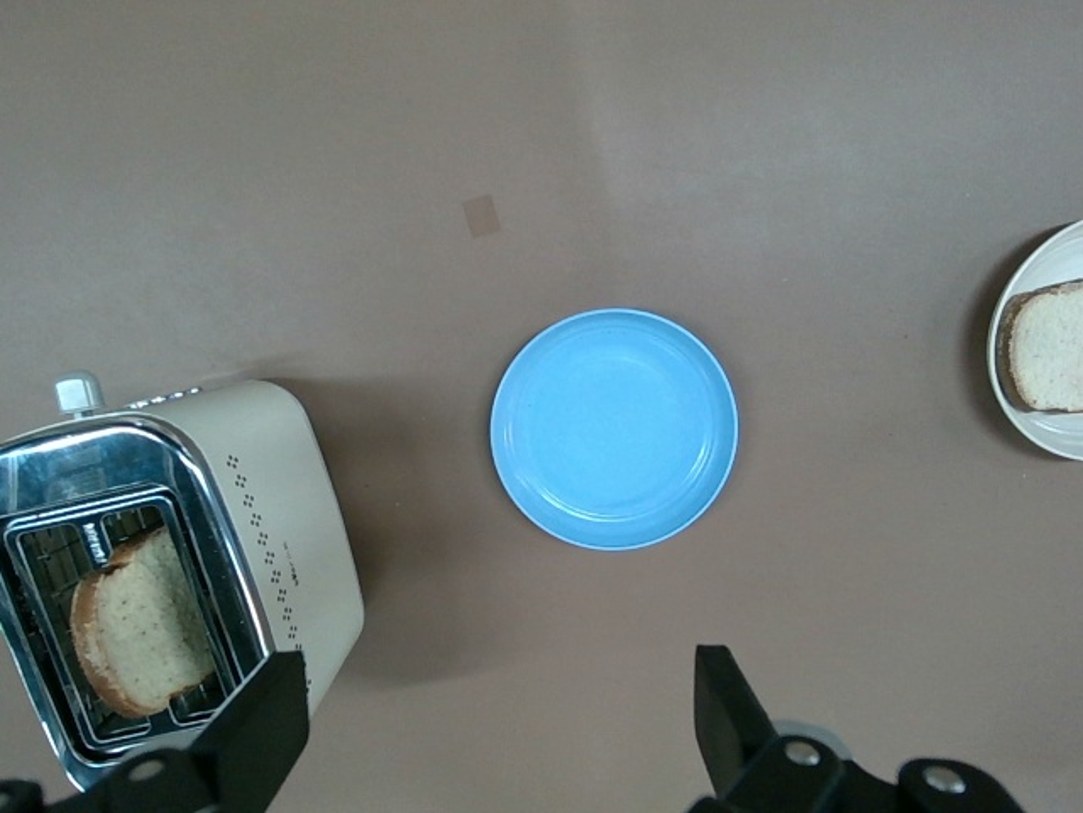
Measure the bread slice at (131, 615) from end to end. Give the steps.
Physical size ≈ 9.0 cm
Edges: (109, 561), (167, 704)
Size in pixels = √((167 − 109)² + (704 − 561)²) = 154 px
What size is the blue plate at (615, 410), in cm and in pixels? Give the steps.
Physical size ≈ 19.9 cm
Edges: (491, 430), (736, 430)
Size in pixels = 736 − 491 = 245 px
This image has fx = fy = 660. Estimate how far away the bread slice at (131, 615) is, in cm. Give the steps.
Distance = focal length × physical size ÷ size in pixels = 660 × 9.0 ÷ 154 = 38.6 cm
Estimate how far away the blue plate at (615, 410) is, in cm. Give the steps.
Distance = focal length × physical size ÷ size in pixels = 660 × 19.9 ÷ 245 = 53.6 cm
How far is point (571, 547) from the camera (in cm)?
57.1
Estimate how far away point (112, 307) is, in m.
0.537
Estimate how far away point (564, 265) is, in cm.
52.8
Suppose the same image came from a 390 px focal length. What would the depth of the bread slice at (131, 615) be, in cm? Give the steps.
Distance = focal length × physical size ÷ size in pixels = 390 × 9.0 ÷ 154 = 22.8 cm
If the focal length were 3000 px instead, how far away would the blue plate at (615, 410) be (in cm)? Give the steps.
Distance = focal length × physical size ÷ size in pixels = 3000 × 19.9 ÷ 245 = 243.7 cm
